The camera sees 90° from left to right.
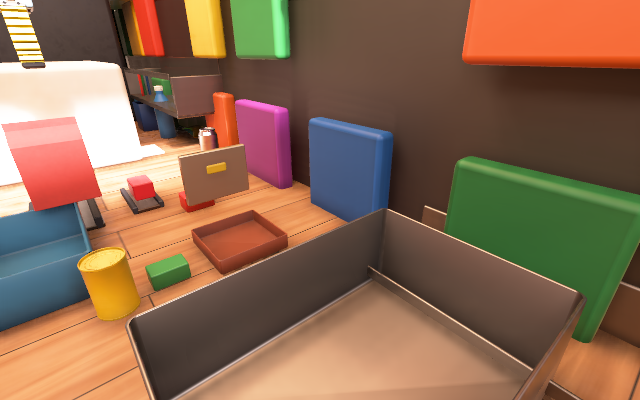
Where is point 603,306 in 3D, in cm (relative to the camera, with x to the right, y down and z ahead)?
(34.6, 13.0, 39.2)

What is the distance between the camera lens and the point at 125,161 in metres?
1.106

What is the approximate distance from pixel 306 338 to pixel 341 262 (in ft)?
0.370

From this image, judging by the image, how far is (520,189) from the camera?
42.5 centimetres

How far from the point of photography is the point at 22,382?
1.240 ft

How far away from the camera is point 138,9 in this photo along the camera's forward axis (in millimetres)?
1501

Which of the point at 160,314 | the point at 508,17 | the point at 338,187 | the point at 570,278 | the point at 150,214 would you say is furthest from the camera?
the point at 150,214

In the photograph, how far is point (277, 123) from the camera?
81.7cm

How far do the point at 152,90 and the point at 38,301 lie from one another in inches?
58.66

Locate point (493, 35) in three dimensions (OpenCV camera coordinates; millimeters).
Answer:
(209, -198, 387)

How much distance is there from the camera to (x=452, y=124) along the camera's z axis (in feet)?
1.728

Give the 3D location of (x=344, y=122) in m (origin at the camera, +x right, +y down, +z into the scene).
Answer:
(0.052, -0.164, 0.681)

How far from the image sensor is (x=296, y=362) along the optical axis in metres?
0.392

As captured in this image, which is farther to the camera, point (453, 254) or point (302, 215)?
point (302, 215)

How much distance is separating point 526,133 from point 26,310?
2.449ft

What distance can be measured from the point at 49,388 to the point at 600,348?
672 millimetres

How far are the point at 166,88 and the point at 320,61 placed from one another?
113.8cm

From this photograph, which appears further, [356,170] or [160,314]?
[356,170]

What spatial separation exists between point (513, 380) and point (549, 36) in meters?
0.384

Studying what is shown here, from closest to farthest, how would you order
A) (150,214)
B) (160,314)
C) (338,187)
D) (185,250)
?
(160,314) → (185,250) → (338,187) → (150,214)

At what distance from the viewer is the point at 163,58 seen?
159.0 centimetres

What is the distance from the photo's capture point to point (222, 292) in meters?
0.348
